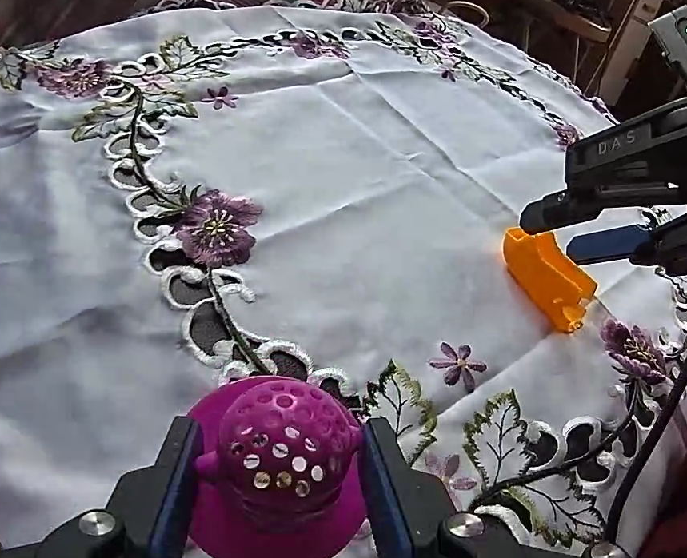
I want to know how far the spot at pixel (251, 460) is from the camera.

~9.9 centimetres

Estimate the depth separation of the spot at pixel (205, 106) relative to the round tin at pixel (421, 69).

Round tin not found

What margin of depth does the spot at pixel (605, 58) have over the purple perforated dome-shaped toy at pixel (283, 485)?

~159.3 centimetres

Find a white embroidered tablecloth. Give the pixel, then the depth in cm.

(323, 141), 34.5 centimetres

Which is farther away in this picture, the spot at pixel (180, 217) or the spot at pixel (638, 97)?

The spot at pixel (638, 97)

